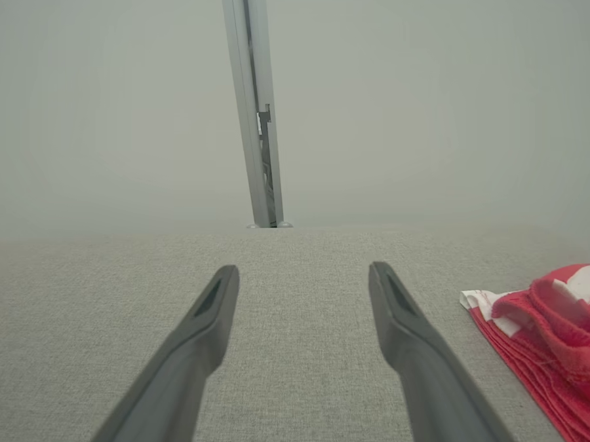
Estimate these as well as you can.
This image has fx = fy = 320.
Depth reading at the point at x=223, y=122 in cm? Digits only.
67.9

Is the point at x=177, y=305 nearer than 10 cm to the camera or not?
Nope.

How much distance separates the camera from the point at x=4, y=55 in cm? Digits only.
64.1

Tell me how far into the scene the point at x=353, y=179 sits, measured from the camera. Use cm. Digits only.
71.6

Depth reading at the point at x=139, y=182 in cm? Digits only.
73.9

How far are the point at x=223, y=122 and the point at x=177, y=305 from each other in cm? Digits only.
47.6

